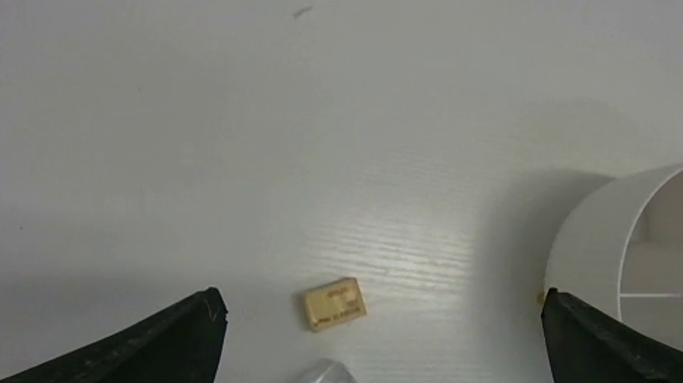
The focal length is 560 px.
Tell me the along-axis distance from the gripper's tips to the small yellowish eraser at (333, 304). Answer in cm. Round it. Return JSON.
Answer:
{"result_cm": 9}
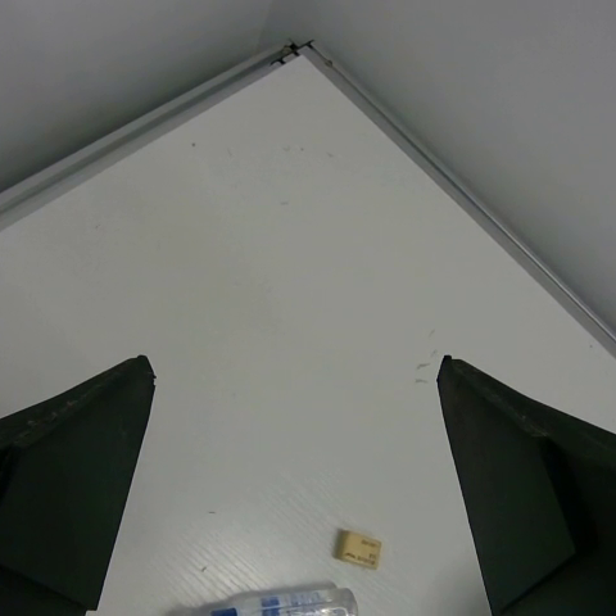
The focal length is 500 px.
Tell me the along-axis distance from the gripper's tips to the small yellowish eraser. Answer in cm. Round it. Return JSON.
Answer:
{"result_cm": 3}
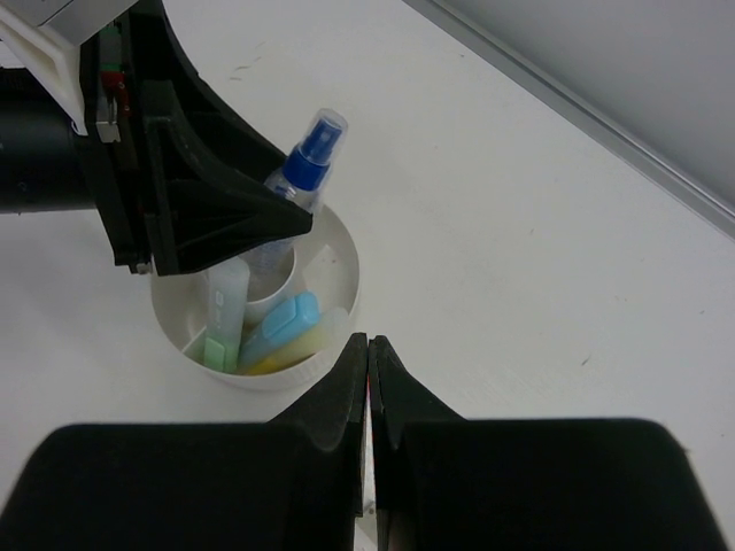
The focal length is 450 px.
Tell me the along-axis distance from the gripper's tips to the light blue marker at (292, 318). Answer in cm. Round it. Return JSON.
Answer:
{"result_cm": 8}
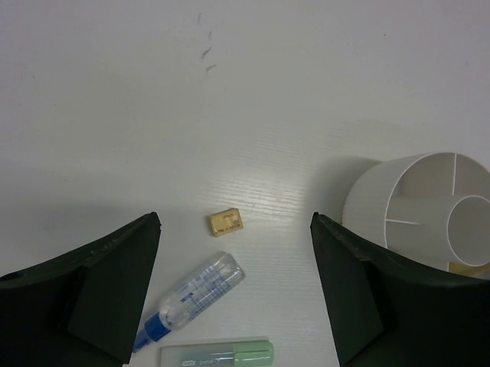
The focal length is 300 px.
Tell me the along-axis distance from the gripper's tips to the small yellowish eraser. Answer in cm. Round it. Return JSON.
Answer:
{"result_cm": 9}
